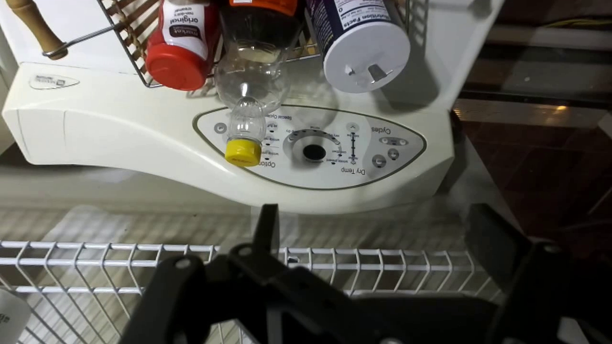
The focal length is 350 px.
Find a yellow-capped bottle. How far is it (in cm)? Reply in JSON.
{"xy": [243, 152], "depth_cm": 34.2}
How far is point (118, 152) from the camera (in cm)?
54.0
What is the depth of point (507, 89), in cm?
160.2
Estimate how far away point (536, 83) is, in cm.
159.1
